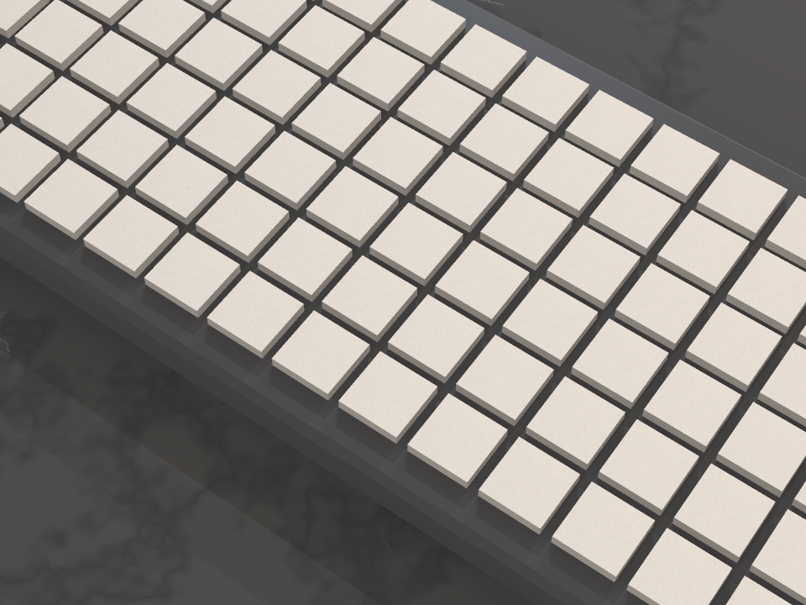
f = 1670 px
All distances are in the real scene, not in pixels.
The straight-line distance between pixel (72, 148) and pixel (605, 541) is 6.5 inches.
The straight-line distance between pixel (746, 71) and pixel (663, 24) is 1.1 inches.
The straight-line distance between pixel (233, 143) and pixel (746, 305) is 5.2 inches.
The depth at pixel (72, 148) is 16.4 inches.
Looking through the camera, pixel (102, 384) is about 15.6 inches away.
